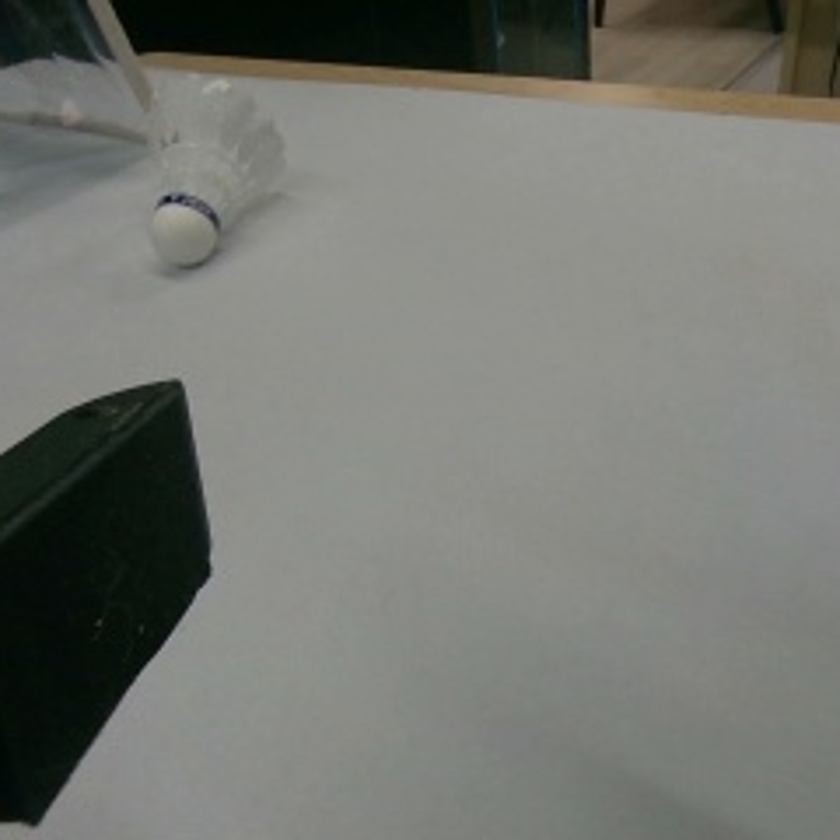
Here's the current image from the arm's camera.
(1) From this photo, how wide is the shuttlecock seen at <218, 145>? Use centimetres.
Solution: Somewhere near 5.2 centimetres.
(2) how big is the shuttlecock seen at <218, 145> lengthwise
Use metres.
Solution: Looks like 0.073 metres.
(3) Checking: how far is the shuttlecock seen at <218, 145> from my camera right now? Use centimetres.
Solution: Looks like 33.7 centimetres.
